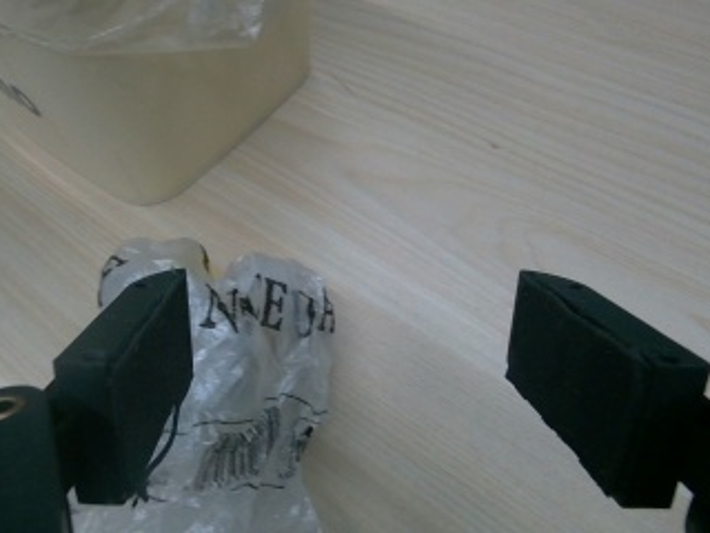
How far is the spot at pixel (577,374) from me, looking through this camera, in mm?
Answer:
81
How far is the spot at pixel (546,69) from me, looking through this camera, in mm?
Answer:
283
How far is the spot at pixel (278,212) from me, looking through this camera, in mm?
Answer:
228
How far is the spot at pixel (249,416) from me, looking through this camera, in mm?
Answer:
134
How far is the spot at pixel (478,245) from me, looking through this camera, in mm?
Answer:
222
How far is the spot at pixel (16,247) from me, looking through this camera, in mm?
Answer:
213
